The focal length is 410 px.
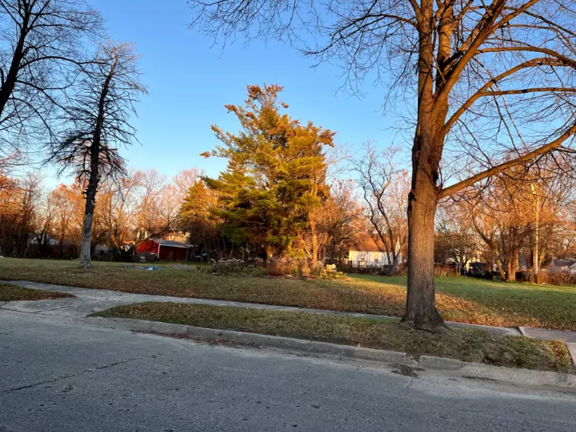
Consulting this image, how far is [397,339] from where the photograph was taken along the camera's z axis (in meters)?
6.93

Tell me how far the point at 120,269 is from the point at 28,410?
21173mm

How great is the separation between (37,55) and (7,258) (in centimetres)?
3615

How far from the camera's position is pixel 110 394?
431 centimetres

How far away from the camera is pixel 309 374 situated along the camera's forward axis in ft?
18.1

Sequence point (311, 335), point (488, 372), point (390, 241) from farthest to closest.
point (390, 241)
point (311, 335)
point (488, 372)

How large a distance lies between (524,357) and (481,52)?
5273 millimetres

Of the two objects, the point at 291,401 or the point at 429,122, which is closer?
the point at 291,401

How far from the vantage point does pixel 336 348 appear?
6834mm

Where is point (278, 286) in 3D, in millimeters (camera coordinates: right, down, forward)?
(-393, 2846, 16608)

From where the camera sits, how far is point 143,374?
5.11 metres

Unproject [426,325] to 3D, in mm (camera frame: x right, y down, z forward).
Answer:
(2448, 1935, 7269)

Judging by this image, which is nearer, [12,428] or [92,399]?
[12,428]

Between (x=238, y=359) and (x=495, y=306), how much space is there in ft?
32.9

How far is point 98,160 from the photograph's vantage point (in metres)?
21.6

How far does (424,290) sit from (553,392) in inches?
97.2

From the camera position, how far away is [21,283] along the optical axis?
14845 mm

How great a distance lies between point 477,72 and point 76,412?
887 centimetres

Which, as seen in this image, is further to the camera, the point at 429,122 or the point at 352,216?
the point at 352,216

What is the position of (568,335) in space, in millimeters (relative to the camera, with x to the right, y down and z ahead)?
(6029, 2575, 8827)

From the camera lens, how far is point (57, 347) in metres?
6.31

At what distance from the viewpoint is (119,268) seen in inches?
948

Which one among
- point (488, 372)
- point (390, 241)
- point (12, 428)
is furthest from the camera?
point (390, 241)
